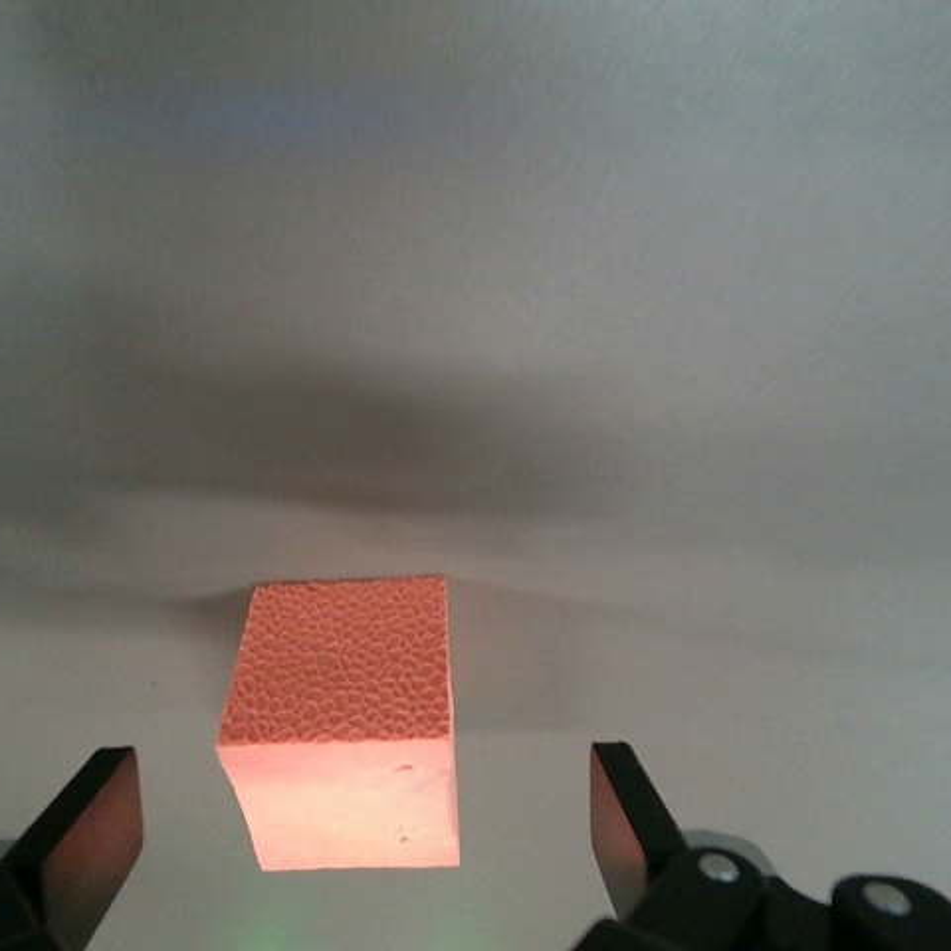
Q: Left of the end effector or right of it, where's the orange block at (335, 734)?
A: For alignment with the orange block at (335, 734), the direction of travel is left.
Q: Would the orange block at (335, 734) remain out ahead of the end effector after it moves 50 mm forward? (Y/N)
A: N.
